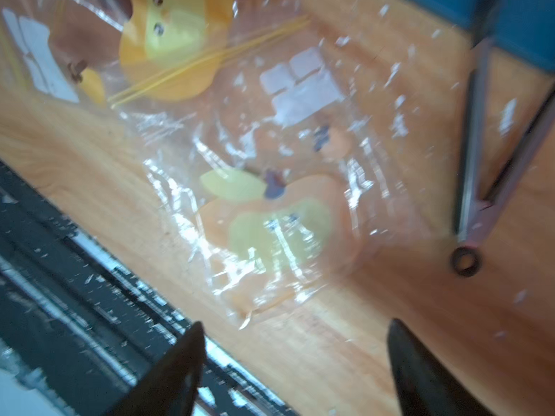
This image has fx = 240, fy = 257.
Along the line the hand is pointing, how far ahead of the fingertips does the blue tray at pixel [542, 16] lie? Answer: around 19.0 cm
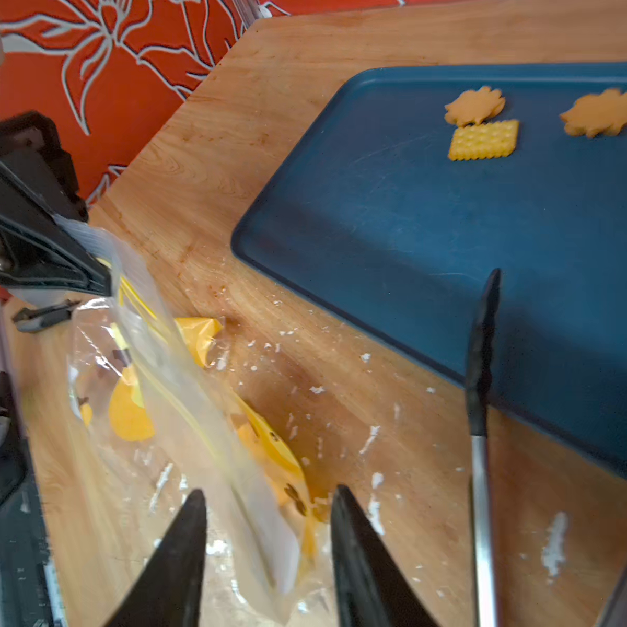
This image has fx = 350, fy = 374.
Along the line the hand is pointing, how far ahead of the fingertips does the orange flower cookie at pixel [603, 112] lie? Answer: around 22.8 cm
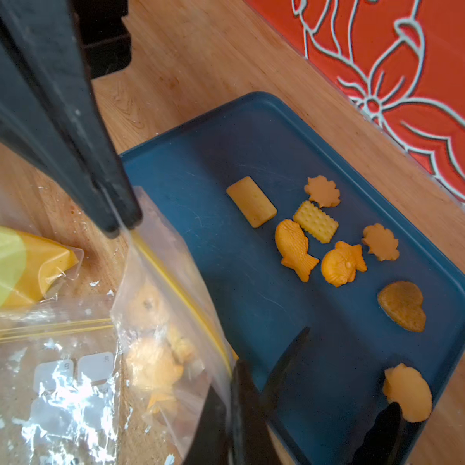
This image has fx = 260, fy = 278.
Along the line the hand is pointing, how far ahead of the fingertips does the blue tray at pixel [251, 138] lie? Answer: around 30.8 cm
